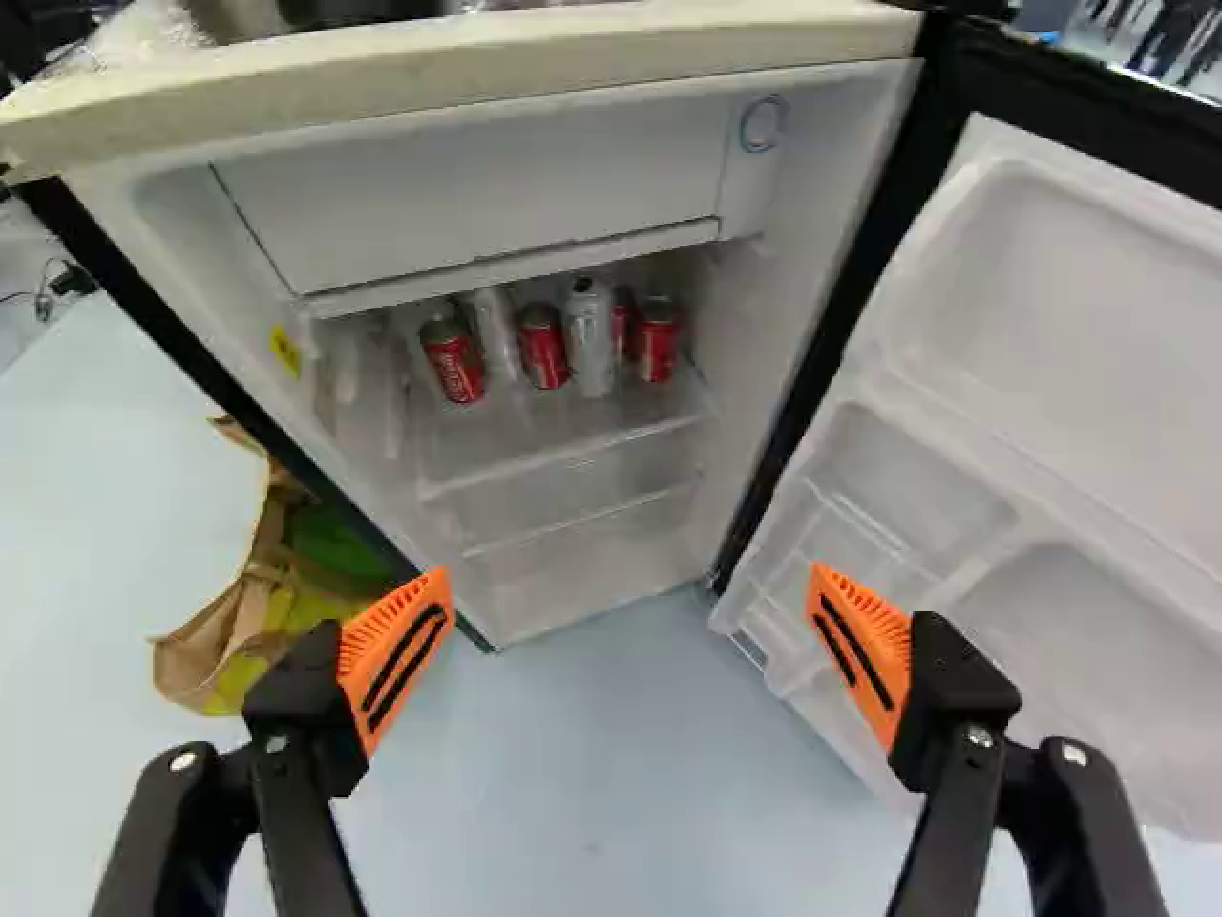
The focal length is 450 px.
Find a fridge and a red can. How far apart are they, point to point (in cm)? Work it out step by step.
Fridge: pixel (930, 230), depth ≈ 26.3 cm
Red can: pixel (541, 339), depth ≈ 55.4 cm
Offset in the image plane ≈ 28.6 cm
Depth offset = 55.4 − 26.3 = 29.1 cm
Total distance = √(offset in the image plane² + depth offset²) = √(28.6² + 29.1²) = 40.8 cm
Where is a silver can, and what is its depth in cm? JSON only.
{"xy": [587, 306], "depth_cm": 50.5}
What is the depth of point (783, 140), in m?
0.349
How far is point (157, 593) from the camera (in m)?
0.833
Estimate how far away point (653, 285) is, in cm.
61.8
